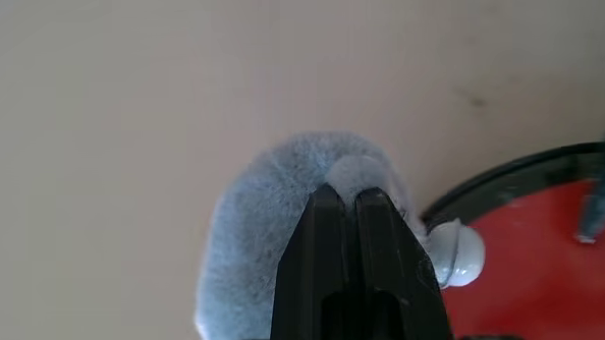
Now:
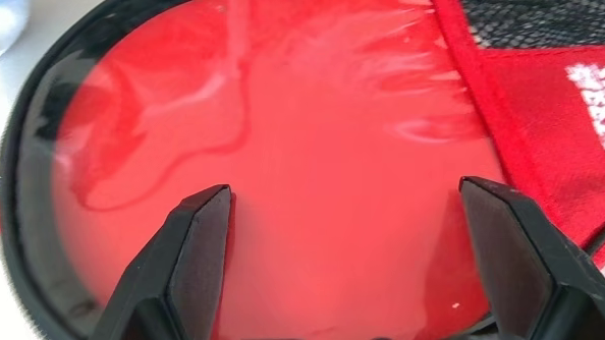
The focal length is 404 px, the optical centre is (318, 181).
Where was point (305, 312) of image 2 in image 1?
out of view
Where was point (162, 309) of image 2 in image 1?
on the gripper
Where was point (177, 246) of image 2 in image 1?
on the gripper
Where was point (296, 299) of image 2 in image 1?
out of view
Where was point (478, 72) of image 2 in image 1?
out of view
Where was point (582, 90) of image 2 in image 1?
out of view
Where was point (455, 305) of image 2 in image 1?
out of view
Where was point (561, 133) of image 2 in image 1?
out of view
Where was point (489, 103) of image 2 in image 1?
out of view
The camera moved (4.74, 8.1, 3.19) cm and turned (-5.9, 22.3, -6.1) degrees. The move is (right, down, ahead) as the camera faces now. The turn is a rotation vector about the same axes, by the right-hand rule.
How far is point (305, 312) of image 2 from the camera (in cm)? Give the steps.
Match in image 1: out of view, so can't triangulate
Depth by eye ~ 11.3 cm
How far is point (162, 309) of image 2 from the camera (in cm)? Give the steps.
Match in image 1: it moves with the camera, so can't triangulate
Depth by eye ~ 7.5 cm
